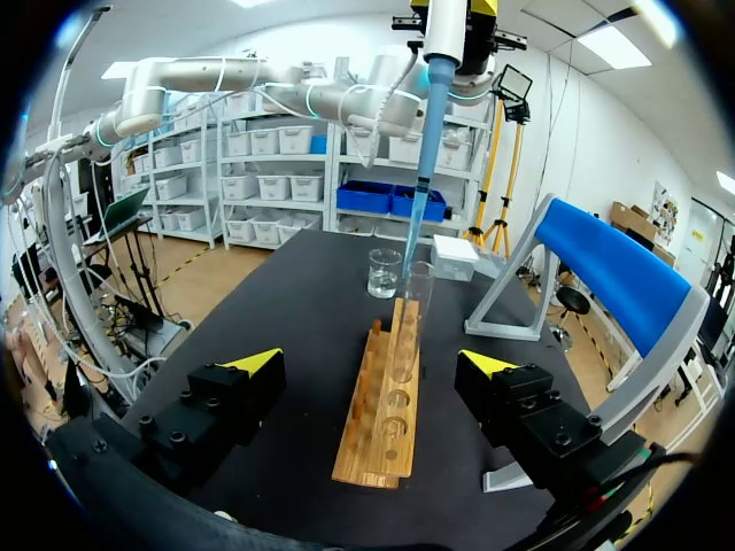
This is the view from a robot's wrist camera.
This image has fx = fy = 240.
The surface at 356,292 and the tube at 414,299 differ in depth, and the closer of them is the tube at 414,299.
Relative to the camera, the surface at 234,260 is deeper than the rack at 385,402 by 188.5 centimeters.
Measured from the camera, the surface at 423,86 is 33.4 centimeters away.
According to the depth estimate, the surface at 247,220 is 202.5 centimeters from the camera.
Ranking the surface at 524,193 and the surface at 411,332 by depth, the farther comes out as the surface at 524,193.
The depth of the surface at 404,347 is 19.6 centimeters.
